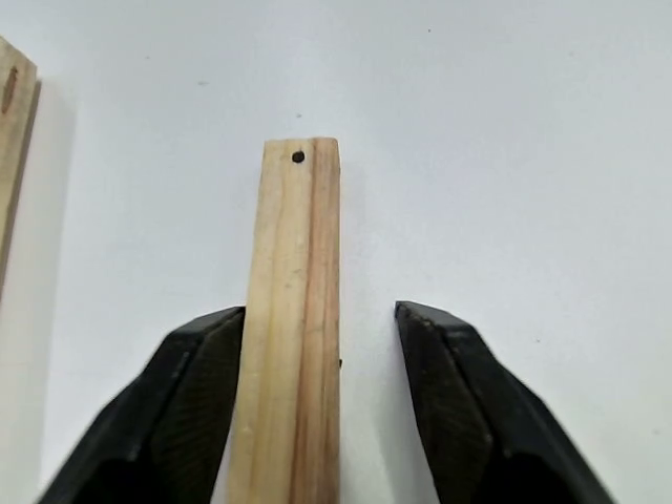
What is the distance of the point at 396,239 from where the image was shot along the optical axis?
11.3cm

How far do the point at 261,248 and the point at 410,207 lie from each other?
0.056 metres

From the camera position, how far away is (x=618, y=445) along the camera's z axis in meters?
0.087

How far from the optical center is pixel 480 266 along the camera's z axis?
107 millimetres

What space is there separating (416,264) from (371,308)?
0.022m

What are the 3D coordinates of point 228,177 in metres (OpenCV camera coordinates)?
(-0.040, -0.040, 0.125)

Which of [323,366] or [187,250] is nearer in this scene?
[323,366]

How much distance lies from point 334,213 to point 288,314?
3.5cm

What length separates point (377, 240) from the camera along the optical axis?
0.113 metres

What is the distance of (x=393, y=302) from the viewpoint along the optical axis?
10.6 centimetres

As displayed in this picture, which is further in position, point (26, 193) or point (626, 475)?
point (26, 193)

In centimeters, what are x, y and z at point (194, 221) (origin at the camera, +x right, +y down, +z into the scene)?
(-5.1, -2.3, 12.0)

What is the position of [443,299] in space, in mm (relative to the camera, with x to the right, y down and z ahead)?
(37, 6, 105)

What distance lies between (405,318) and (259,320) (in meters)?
0.042

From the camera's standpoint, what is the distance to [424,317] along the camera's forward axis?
0.262ft

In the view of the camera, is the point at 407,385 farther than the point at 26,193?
No

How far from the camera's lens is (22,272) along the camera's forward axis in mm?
118

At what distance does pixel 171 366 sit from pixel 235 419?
2.6cm

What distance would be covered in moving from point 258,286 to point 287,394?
0.032 meters

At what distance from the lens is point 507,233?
110 millimetres

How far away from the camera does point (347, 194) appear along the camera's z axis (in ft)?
0.393
